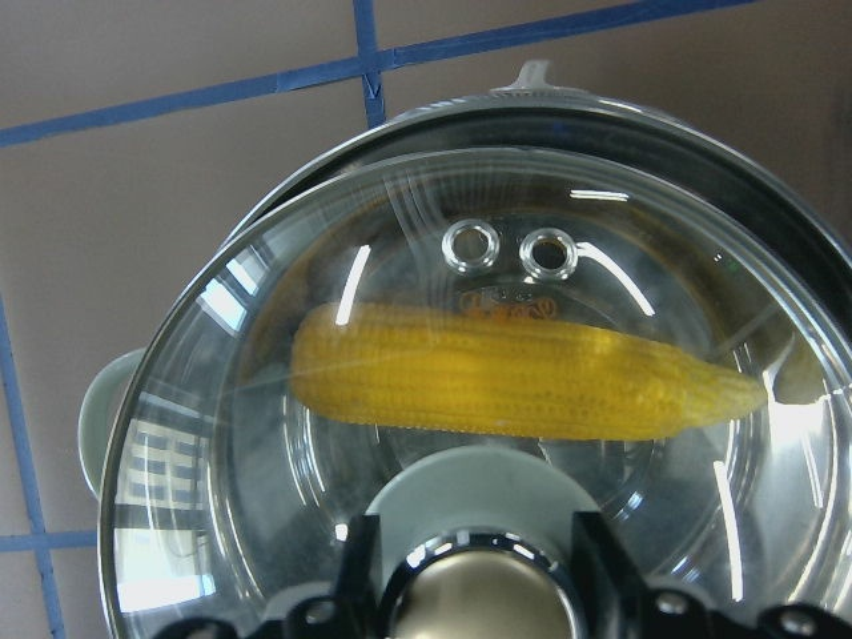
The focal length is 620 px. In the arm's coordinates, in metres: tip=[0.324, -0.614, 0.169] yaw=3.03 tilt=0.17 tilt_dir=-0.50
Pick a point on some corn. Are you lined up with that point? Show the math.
Corn: pixel (401, 365)
Going straight down, the gripper lands at: (475, 546)
Offset right in the picture ≈ -0.033 m
Offset up in the picture ≈ 0.040 m
Picture right, in the arm's axes = (cos(yaw), sin(yaw)) = (cos(3.03), sin(3.03)) = (-0.994, 0.111)
Picture up, in the arm's axes = (-sin(yaw), cos(yaw)) = (-0.111, -0.994)
Move = offset right × picture right + offset up × picture up = -0.033 × (-0.994, 0.111) + 0.040 × (-0.111, -0.994) = (0.028, -0.043) m
Target = tip + move = (0.324, -0.614) + (0.028, -0.043) = (0.352, -0.657) m
Distance to move = √(0.028² + (-0.043)²) = 0.051 m
Lined up (within 0.02 m)? 0.051 ≥ 0.02, so no
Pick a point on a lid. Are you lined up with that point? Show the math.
Lid: pixel (561, 306)
Going straight down, the gripper lands at: (475, 546)
Offset right in the picture ≈ 0.027 m
Offset up in the picture ≈ 0.060 m
Picture right, in the arm's axes = (cos(yaw), sin(yaw)) = (cos(3.03), sin(3.03)) = (-0.994, 0.111)
Picture up, in the arm's axes = (-sin(yaw), cos(yaw)) = (-0.111, -0.994)
Move = offset right × picture right + offset up × picture up = 0.027 × (-0.994, 0.111) + 0.060 × (-0.111, -0.994) = (-0.033, -0.057) m
Target = tip + move = (0.324, -0.614) + (-0.033, -0.057) = (0.291, -0.671) m
Distance to move = √((-0.033)² + (-0.057)²) = 0.066 m
Lined up (within 0.02 m)? 0.066 ≥ 0.02, so no
